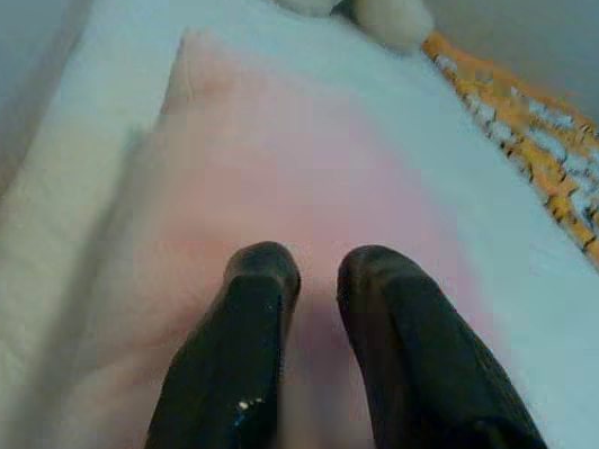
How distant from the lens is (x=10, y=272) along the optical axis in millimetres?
279

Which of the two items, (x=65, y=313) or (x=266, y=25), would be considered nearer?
(x=65, y=313)

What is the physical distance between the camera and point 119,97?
1.494 feet

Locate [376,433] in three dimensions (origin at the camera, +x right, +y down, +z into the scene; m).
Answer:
(0.012, 0.033, 0.073)

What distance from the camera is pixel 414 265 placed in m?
0.089

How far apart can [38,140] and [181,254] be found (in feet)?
0.983

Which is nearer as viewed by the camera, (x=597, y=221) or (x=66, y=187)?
(x=66, y=187)

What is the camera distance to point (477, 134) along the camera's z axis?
0.957m

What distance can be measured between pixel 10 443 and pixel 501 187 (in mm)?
807

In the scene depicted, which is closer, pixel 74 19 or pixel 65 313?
pixel 65 313

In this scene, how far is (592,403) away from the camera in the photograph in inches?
20.01

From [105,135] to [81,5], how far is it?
11.8 cm

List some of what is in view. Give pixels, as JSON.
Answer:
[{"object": "pink fabric", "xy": [289, 154]}]

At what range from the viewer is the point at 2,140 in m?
0.250

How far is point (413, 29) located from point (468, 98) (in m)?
0.206

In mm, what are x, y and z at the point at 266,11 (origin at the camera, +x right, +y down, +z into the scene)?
(-62, -403, 868)

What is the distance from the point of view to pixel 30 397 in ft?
0.799

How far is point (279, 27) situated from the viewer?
2.777 ft
